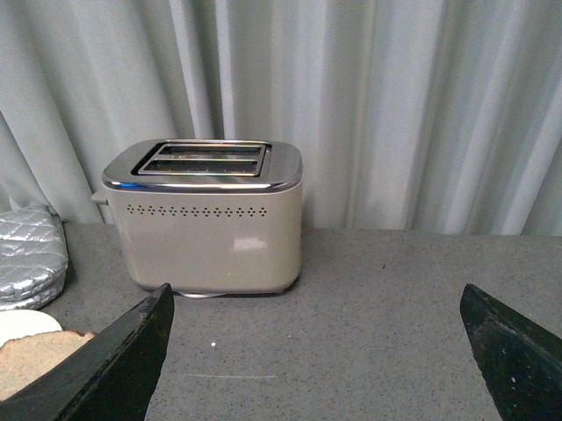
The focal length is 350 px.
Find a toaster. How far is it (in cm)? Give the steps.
Location: (206, 220)
Edges: (113, 218), (300, 218)
Size in the image = 300 - 113 = 187 px
True size ~ 23.5 cm
Distance = focal length * true size / size in the image = 350 * 23.5 / 187 = 44.0 cm
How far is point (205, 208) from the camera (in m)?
0.414
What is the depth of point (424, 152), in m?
0.593
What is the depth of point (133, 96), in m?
0.539
